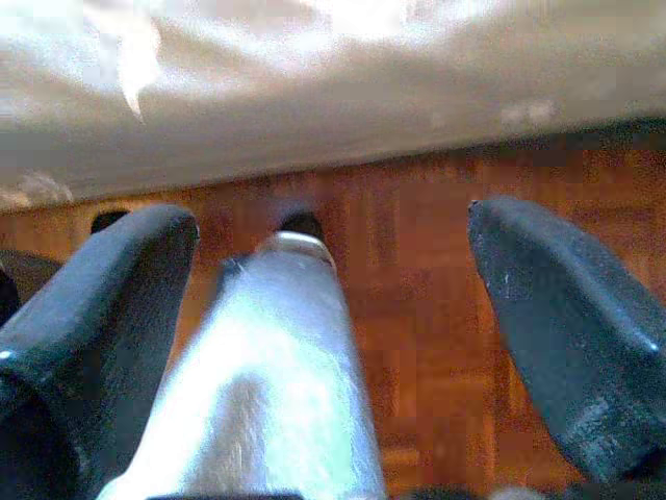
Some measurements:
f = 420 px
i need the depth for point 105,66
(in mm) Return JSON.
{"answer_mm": 207}
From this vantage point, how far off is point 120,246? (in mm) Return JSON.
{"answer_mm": 72}
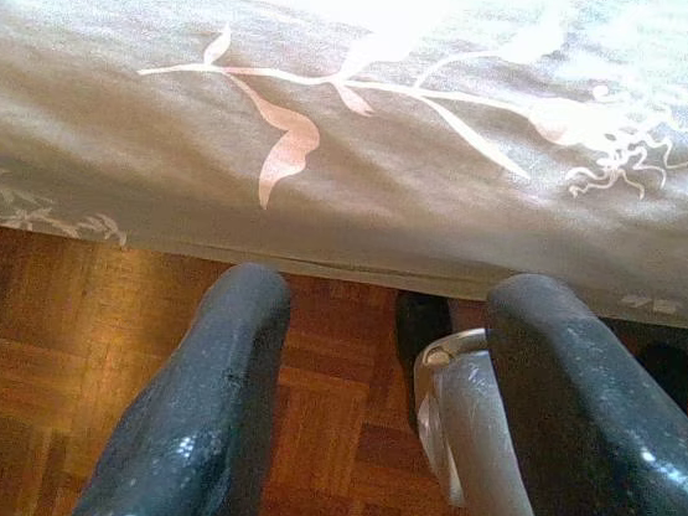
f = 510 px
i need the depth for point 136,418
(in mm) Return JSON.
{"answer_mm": 60}
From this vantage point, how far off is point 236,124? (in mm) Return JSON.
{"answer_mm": 230}
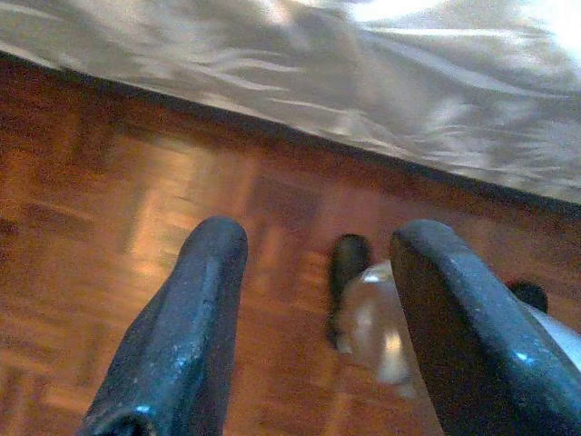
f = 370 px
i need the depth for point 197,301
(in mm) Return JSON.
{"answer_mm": 64}
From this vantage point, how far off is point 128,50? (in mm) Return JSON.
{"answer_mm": 350}
